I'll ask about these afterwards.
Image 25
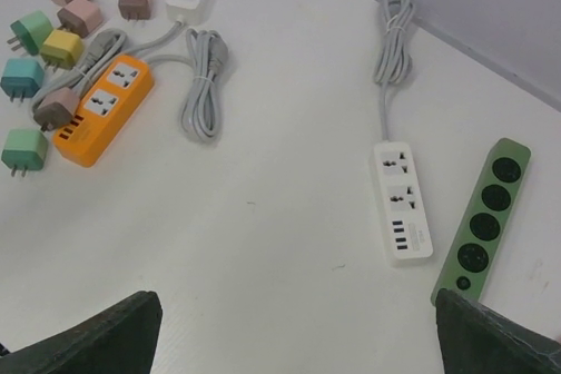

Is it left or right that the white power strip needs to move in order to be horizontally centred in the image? left
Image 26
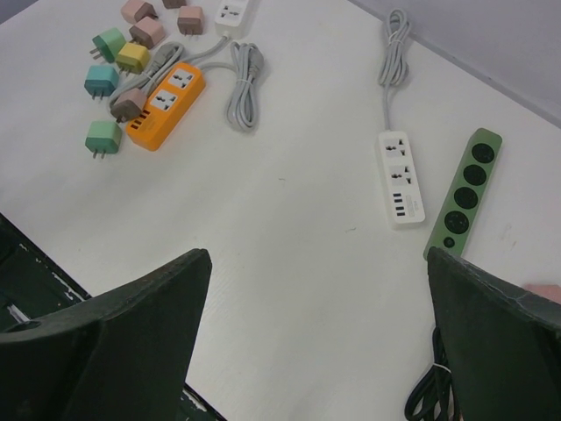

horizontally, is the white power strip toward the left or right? right
